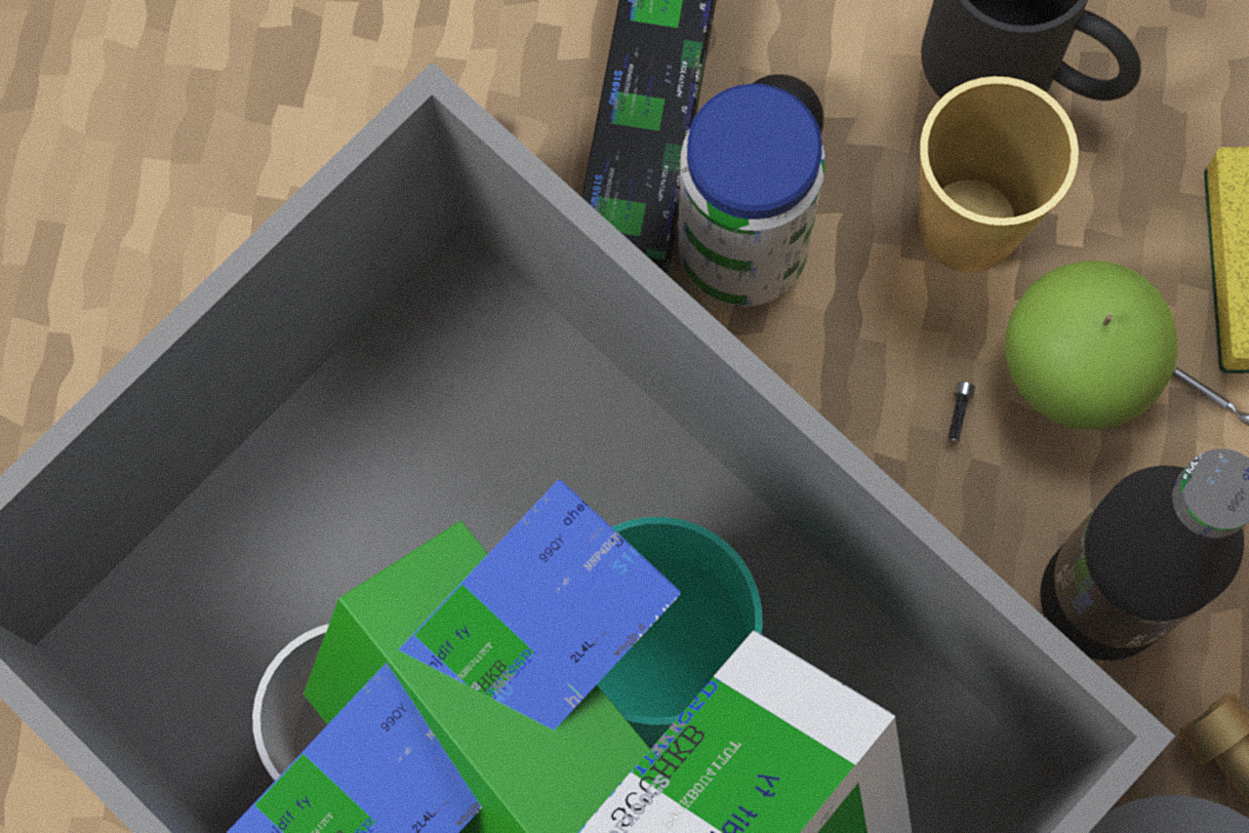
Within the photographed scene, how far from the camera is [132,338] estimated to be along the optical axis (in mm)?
1114

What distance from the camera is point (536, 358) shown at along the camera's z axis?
1106 mm

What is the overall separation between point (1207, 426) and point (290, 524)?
16.93 inches

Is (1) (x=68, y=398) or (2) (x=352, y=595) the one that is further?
(1) (x=68, y=398)

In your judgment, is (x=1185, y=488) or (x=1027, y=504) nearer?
(x=1185, y=488)

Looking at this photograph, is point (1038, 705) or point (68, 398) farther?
point (68, 398)

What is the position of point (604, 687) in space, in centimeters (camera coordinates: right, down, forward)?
(-0.9, 12.3, 106.3)

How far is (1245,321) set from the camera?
1078mm

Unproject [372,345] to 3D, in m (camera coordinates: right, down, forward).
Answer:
(-0.119, -0.033, 1.108)

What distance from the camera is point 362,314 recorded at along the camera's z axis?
109.9 centimetres

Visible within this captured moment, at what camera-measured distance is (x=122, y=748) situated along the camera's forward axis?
100.8 cm

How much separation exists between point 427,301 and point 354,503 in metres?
0.10

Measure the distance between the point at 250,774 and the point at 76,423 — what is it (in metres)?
0.21

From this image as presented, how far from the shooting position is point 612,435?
1096 mm

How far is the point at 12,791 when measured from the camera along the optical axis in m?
1.06

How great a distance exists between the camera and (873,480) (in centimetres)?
91.9

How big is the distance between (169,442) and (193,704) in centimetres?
13.0
